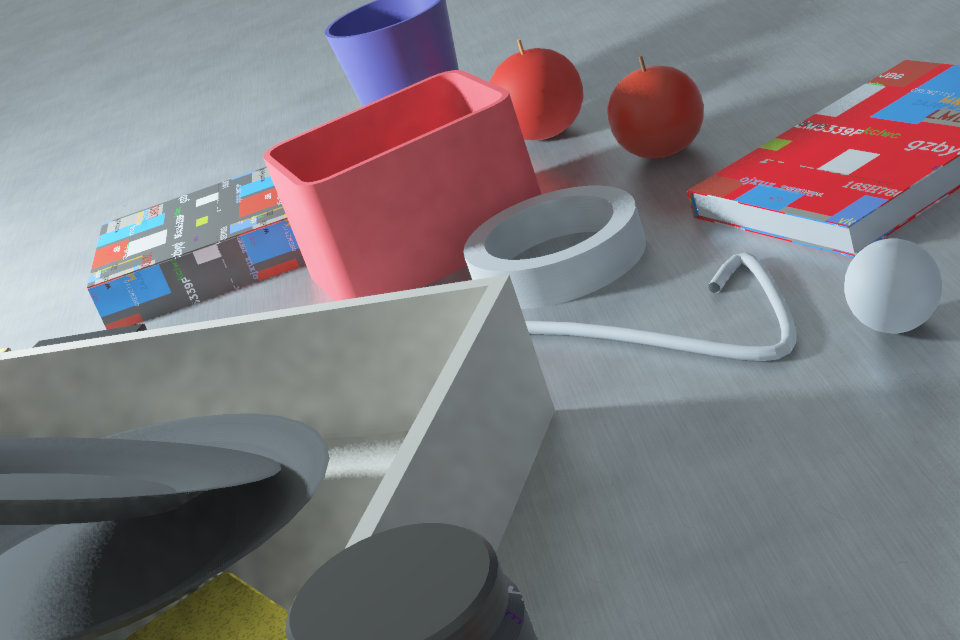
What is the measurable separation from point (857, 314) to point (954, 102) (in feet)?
0.749

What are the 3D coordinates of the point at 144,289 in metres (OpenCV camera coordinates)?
(-0.216, -0.020, 0.993)

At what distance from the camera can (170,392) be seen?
2.586 feet

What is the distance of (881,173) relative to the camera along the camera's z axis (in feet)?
2.672

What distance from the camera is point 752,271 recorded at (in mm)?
794

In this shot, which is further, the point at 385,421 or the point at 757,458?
the point at 385,421

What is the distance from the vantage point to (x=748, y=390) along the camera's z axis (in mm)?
700

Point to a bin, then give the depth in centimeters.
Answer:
(403, 188), 88.9 centimeters

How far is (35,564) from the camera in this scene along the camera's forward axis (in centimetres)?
68.6

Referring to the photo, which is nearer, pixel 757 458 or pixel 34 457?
pixel 757 458

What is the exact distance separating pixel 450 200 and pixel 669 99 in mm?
152

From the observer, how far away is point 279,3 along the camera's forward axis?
5.606 feet

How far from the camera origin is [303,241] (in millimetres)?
943

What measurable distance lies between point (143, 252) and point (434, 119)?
211 millimetres

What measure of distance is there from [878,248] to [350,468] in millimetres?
267

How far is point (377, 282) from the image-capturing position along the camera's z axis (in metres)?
0.901

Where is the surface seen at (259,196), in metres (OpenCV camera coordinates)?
(-0.149, -0.083, 1.041)

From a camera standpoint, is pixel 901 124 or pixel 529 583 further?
pixel 901 124
